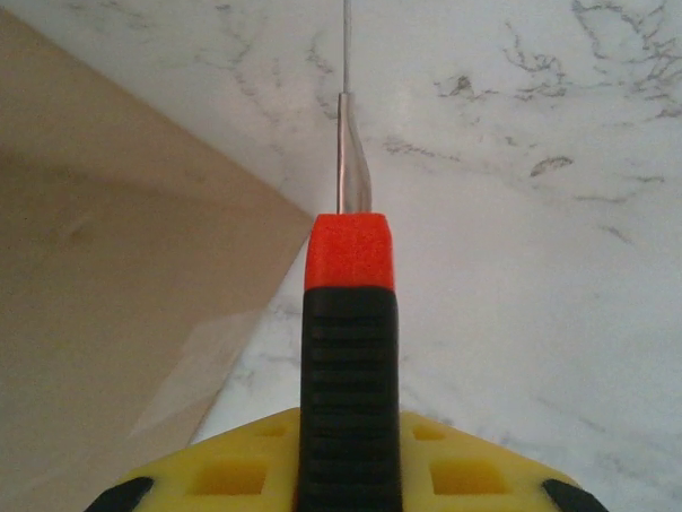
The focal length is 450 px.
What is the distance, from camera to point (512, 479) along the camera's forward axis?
69 mm

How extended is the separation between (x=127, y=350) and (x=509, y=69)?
7.79 inches

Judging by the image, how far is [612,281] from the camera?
6.22 inches

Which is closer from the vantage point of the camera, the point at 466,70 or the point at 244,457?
the point at 244,457

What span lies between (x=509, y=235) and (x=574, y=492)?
0.116 m

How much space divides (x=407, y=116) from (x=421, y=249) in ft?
0.174

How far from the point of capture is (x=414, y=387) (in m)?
0.179

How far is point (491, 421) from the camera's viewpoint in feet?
0.560

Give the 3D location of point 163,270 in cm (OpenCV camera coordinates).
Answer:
(-7.8, 0.7, 19.6)

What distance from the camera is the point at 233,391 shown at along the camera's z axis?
0.663ft

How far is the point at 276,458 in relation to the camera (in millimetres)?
72

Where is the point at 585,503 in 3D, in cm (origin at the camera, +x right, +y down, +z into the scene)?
(3.4, 3.5, 6.1)

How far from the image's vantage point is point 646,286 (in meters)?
0.155

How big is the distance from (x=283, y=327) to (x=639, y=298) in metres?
0.138

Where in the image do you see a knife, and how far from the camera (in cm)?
(348, 362), 6.7 cm

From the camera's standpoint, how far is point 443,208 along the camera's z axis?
0.573ft

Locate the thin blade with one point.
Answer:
(350, 157)

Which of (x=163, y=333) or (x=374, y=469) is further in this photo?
(x=163, y=333)

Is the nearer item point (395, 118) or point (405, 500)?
point (405, 500)
